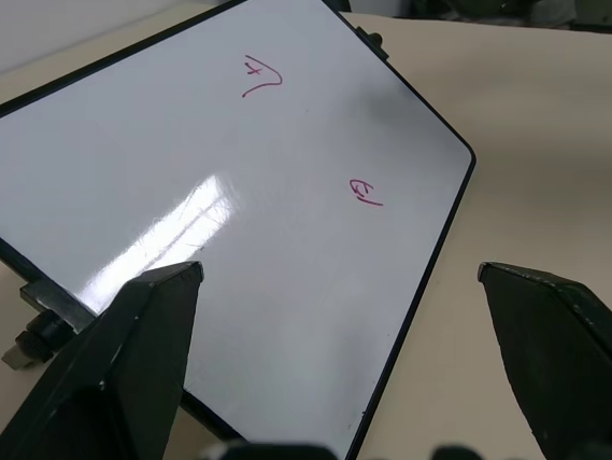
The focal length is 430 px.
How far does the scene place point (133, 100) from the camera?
0.20 m

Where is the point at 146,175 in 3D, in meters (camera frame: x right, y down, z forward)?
(-0.069, -0.024, 0.184)

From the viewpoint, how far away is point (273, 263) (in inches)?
7.77

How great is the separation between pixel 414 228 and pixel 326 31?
0.522 feet

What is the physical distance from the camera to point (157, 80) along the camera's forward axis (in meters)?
0.21

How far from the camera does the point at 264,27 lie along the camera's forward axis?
27.2 centimetres

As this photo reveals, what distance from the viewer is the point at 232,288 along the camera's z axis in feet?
0.59

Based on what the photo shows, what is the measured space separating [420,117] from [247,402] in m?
0.24

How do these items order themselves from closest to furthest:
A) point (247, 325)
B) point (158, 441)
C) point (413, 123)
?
1. point (158, 441)
2. point (247, 325)
3. point (413, 123)

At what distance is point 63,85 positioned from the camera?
182 millimetres

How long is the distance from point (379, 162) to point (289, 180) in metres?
0.07

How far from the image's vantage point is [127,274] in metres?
0.16

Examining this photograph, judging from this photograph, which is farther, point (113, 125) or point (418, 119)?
point (418, 119)

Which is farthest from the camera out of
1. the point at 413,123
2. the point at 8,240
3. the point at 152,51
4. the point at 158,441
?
the point at 413,123

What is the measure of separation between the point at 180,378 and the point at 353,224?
160 millimetres

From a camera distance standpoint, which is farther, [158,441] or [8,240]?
[8,240]

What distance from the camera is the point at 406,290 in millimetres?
233

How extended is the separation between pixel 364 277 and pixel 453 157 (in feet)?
0.49

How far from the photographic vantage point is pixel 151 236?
17.3 centimetres

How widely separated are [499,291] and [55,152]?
0.17 m

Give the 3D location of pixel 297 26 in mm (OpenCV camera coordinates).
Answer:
(-6, -139, 292)

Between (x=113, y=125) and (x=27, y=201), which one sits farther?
(x=113, y=125)

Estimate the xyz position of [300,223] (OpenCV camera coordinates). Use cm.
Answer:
(-0.3, -0.3, 21.6)
